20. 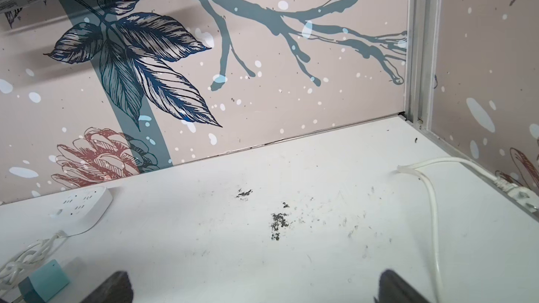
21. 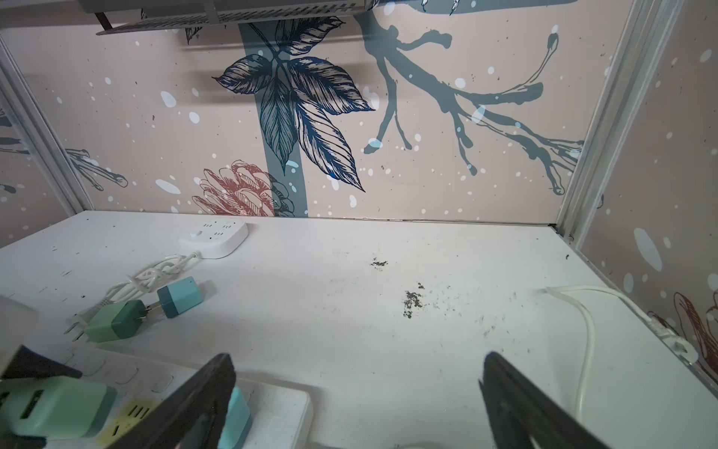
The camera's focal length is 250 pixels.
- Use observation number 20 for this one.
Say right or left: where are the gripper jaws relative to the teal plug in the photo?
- Right
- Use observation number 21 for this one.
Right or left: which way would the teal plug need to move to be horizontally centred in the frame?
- Right
